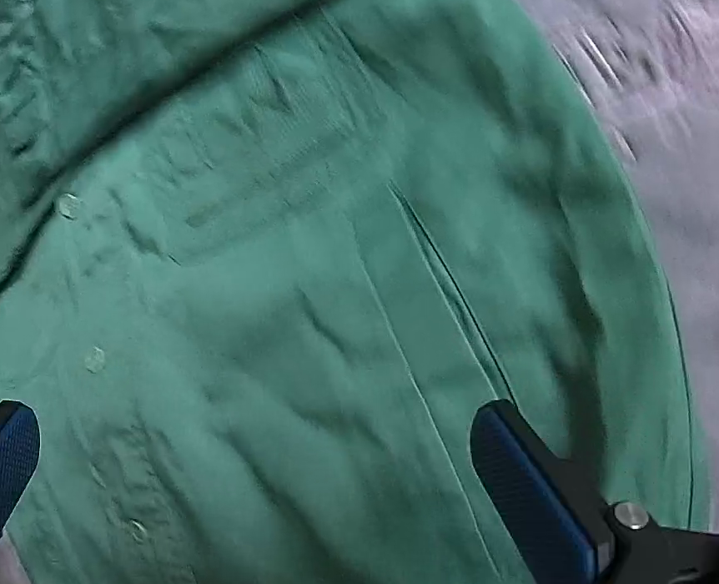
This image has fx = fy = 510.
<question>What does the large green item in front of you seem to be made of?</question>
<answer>Woven fabric</answer>
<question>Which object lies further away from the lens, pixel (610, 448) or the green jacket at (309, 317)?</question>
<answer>The green jacket at (309, 317) is further.</answer>
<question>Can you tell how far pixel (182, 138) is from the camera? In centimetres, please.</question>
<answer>Close to 24.5 centimetres.</answer>
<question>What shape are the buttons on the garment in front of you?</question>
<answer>Round</answer>
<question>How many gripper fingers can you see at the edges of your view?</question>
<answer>Two</answer>
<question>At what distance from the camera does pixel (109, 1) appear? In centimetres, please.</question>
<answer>25.5 centimetres or so.</answer>
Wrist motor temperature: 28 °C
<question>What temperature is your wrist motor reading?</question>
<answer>28 °C</answer>
